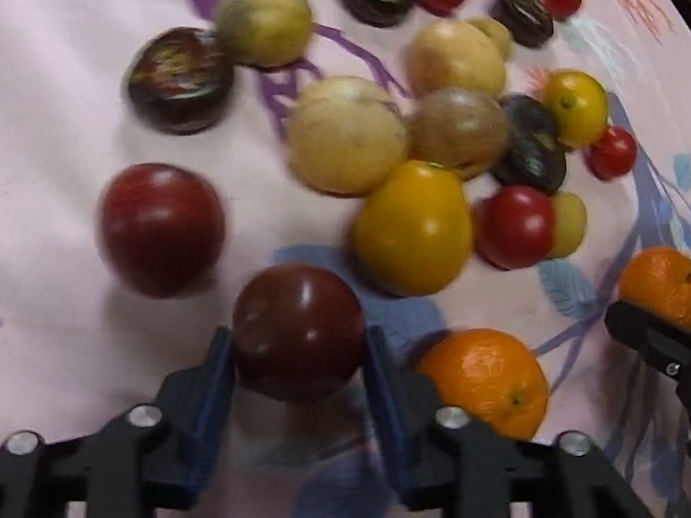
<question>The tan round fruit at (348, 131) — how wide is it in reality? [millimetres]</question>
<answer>39 mm.</answer>
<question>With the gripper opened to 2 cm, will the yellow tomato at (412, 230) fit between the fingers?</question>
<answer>No.</answer>
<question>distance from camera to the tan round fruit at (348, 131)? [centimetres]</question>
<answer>12.5 cm.</answer>
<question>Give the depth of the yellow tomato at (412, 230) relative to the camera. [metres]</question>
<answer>0.119 m.</answer>
